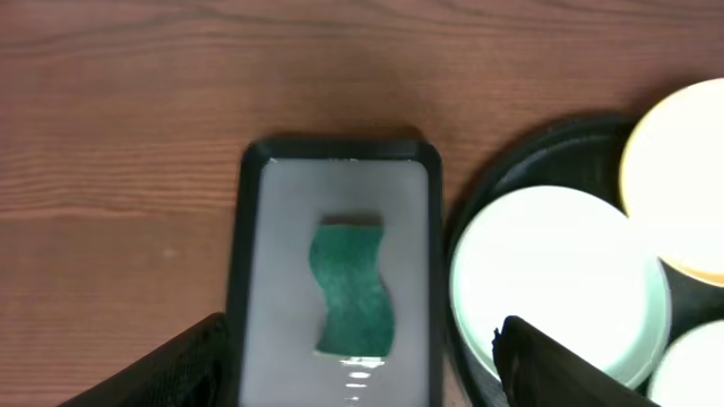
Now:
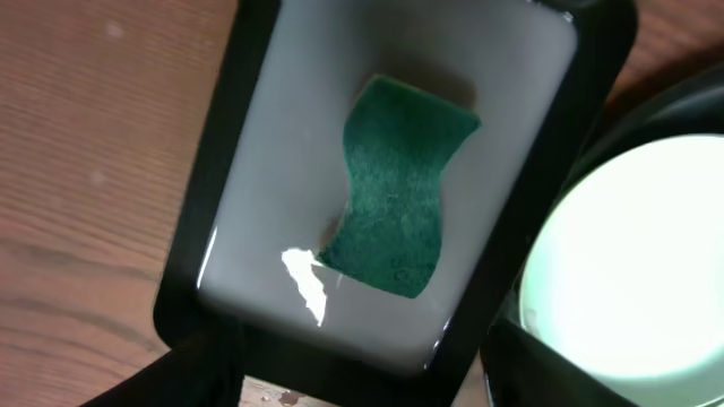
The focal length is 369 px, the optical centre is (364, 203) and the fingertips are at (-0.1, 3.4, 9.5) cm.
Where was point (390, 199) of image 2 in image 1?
[347, 293]
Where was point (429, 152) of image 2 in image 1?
[361, 257]
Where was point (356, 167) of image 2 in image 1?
[323, 282]
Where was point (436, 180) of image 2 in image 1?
[373, 273]
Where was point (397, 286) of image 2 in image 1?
[372, 350]
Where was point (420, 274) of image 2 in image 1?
[385, 338]
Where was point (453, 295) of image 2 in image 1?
[422, 353]
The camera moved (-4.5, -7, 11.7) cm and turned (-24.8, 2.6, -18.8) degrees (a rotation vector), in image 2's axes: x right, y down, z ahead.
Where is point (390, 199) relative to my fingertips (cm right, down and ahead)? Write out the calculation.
Match in image 1: (347, 293)
Lens distortion: small
Without the rotation = (347, 293) rotated by (24.8, -2.6, 18.8) degrees = (329, 120)
Disparity in y = 120 - 199 = -79 px
Pixels from centre = 120 - 203 = -83 px
Depth = (focal length · move down - pixels from centre · move ahead) / disparity = (369 · (-7) - (-83) · 11.7) / (-79) = (-2583 - (-971.1)) / (-79) = -1611.9 / (-79) = 20.4 cm
Right of the camera = (x - centre x) · depth / focal length = (390 - 364) · 20.4 / 369 = 1.4 cm
Down from the camera = (y - centre y) · depth / focal length = (199 - 203) · 20.4 / 369 = -0.2 cm
From the fingertips = (right, down, depth) - fingertips = (1.4, -0.2, 20.4) - (-0.1, 3.4, 9.5) = (1.5, -3.6, 10.9) cm
Is that point where the fingertips would close? no
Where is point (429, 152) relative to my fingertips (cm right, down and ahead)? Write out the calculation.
Match in image 1: (361, 257)
Lens distortion: small
Without the rotation = (361, 257) rotated by (24.8, -2.6, 18.8) degrees = (353, 90)
Disparity in x = 353 - 429 = -76 px
Pixels from centre = 353 - 364 = -11 px
Depth = (focal length · move right - pixels from centre · move ahead) / disparity = (369 · (-4.5) - (-11) · 11.7) / (-76) = (-1660.5 - (-128.7)) / (-76) = -1531.8 / (-76) = 20.2 cm
Right of the camera = (x - centre x) · depth / focal length = (429 - 364) · 20.2 / 369 = 3.6 cm
Down from the camera = (y - centre y) · depth / focal length = (152 - 203) · 20.2 / 369 = -2.8 cm
From the fingertips = (right, down, depth) - fingertips = (3.6, -2.8, 20.2) - (-0.1, 3.4, 9.5) = (3.7, -6.2, 10.7) cm
Is that point where the fingertips would close? no
